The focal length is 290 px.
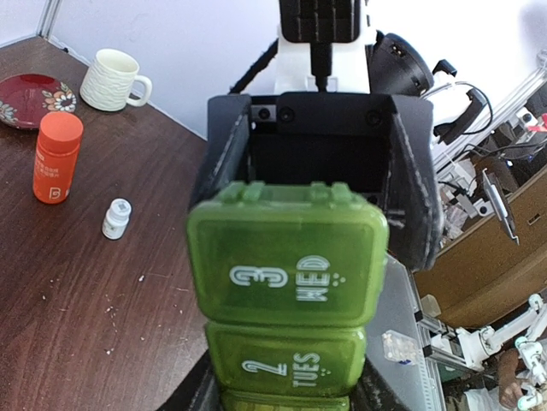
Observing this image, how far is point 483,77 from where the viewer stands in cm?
50.8

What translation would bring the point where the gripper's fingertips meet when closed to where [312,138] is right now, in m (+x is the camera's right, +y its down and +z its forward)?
(0.013, -0.088, 0.038)

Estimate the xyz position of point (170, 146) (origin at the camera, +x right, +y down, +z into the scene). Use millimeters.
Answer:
(-210, -127, 508)

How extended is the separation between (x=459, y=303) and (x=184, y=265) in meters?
2.692

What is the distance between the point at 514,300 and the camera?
6.655ft

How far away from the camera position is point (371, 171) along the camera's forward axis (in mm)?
133

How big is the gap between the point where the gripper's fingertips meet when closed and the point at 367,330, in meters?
0.514

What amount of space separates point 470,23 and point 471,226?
265.7 centimetres

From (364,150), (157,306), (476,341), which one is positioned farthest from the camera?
(476,341)

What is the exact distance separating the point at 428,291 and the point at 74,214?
300.8 cm

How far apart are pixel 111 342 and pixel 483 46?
0.844m

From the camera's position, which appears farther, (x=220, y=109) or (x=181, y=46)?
(x=181, y=46)

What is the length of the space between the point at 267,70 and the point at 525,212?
2739 mm

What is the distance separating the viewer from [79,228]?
0.977 feet

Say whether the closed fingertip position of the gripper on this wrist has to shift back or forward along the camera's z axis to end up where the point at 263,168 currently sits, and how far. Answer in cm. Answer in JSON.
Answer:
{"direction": "forward", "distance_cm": 4.6}

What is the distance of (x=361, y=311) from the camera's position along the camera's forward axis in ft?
0.185

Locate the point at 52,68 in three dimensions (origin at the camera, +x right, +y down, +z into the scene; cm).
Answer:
(-45.3, -28.7, 39.6)

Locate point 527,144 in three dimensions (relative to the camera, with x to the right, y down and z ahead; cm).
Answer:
(49.7, -14.0, 42.2)

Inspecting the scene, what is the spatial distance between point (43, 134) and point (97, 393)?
265 mm

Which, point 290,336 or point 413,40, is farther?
point 413,40

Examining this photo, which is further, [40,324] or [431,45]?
[431,45]

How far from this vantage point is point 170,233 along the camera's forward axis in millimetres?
392

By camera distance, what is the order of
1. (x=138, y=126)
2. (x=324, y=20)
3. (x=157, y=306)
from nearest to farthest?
(x=324, y=20)
(x=157, y=306)
(x=138, y=126)

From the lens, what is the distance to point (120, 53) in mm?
432

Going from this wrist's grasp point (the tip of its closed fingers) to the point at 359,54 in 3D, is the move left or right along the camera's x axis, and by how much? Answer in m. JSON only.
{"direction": "right", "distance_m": 0.037}

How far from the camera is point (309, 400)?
0.215 feet

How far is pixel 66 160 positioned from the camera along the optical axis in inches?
9.91
